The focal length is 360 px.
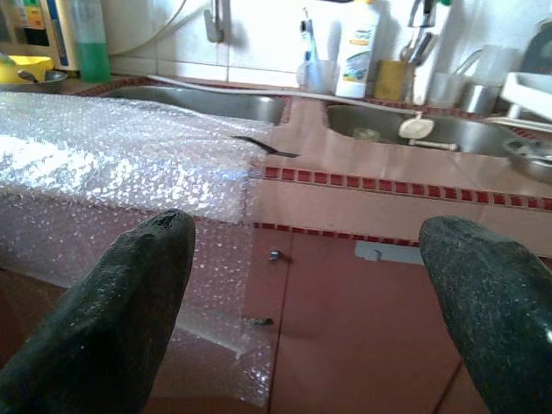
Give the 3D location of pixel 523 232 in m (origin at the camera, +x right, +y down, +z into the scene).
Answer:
(0.286, 0.030, 0.403)

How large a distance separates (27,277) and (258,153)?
1.519ft

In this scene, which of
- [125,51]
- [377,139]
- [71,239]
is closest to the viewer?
[71,239]

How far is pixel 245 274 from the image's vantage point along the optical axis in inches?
17.09

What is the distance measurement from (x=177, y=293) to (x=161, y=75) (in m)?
0.888

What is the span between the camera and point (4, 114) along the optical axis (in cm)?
46.9

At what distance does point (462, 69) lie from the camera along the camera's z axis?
808 mm

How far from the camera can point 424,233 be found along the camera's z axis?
0.099 metres

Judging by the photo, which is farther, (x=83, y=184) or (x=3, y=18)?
(x=3, y=18)

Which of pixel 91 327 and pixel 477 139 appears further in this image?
pixel 477 139

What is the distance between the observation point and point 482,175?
44.5 cm

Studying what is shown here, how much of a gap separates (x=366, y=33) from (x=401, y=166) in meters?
0.446

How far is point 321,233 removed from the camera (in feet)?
1.423

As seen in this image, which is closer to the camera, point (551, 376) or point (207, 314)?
point (551, 376)

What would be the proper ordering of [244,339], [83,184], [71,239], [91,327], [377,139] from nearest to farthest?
[91,327] < [83,184] < [71,239] < [244,339] < [377,139]

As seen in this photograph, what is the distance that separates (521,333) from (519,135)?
774 millimetres

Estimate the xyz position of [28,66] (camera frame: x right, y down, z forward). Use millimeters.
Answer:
(-420, -239, 594)

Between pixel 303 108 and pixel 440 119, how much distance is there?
0.339 m

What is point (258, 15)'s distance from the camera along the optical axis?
82.8cm

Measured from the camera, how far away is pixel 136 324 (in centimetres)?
6.4

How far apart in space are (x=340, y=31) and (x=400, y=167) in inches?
20.80

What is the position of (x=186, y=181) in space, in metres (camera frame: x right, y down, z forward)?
(-0.101, -0.029, 0.399)

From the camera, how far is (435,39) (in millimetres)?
746
